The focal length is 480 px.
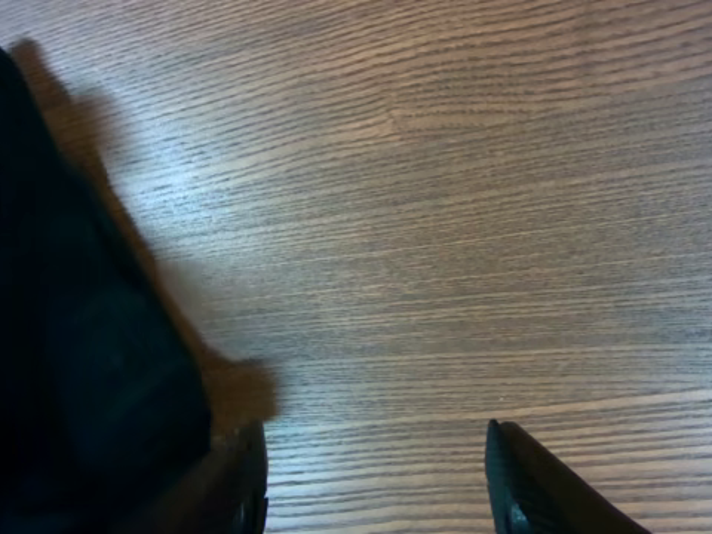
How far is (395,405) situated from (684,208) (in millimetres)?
143

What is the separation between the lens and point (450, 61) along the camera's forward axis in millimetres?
179

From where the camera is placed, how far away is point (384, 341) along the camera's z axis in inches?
8.37

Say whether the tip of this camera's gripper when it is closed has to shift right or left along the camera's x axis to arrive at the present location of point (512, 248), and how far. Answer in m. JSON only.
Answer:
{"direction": "right", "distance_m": 0.057}

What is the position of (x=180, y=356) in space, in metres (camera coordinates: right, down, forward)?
(-0.082, 0.042, 0.232)

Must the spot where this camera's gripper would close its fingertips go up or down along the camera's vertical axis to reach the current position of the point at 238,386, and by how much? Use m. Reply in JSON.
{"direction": "down", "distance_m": 0.023}

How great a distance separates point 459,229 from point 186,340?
14.1 cm

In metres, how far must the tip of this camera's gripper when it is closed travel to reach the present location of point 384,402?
0.128

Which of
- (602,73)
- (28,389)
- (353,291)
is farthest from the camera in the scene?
(28,389)

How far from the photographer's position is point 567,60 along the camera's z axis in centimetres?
16.9

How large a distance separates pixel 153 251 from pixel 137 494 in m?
0.116

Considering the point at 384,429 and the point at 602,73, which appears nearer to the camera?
the point at 602,73

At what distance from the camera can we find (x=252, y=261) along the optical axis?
219mm

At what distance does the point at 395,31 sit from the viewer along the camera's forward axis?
18.2 cm

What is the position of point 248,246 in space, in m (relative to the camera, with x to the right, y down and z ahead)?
(-0.047, -0.009, 0.218)

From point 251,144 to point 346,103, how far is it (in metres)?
0.045

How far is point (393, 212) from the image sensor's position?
198 mm

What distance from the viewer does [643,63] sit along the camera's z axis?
0.163 meters

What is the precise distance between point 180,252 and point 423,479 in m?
0.155

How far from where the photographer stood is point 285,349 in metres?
0.225

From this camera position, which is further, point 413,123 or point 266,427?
point 266,427

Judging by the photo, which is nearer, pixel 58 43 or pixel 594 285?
pixel 594 285

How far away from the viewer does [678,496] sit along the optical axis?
19.6 centimetres

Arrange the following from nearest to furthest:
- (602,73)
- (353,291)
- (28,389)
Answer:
(602,73) < (353,291) < (28,389)

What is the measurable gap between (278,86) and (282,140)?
0.069 feet

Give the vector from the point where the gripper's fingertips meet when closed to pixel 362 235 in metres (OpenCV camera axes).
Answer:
(-0.003, -0.048, 0.109)

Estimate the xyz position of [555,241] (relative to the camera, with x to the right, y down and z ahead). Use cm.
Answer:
(7.9, -1.0, 18.5)
